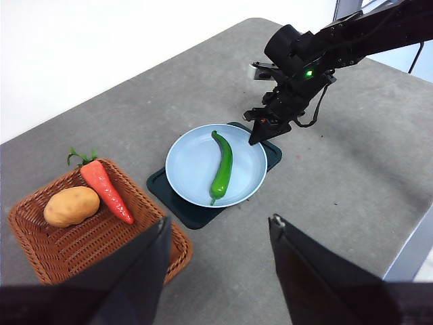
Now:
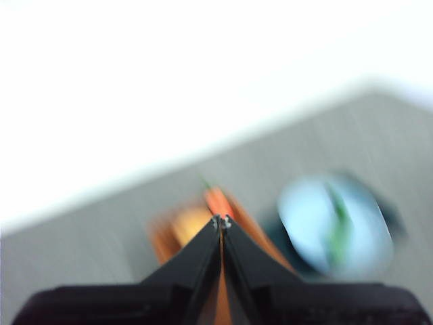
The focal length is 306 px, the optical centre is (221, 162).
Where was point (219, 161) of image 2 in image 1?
[94, 111]
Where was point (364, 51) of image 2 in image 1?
out of view
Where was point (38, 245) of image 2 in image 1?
out of view
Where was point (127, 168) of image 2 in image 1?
out of view
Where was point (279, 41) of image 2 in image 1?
out of view
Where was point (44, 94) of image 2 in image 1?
out of view
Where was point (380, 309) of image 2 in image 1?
on the gripper
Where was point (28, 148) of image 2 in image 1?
out of view
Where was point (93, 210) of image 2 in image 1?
out of view
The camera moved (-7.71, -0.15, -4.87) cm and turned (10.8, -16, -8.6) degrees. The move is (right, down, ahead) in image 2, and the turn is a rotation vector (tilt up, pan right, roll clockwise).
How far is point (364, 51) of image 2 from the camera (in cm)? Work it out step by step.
In image 1: out of view, so can't triangulate
Depth ~ 106.4 cm
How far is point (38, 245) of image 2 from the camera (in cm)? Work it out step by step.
In image 1: out of view, so can't triangulate
Depth ~ 72.8 cm
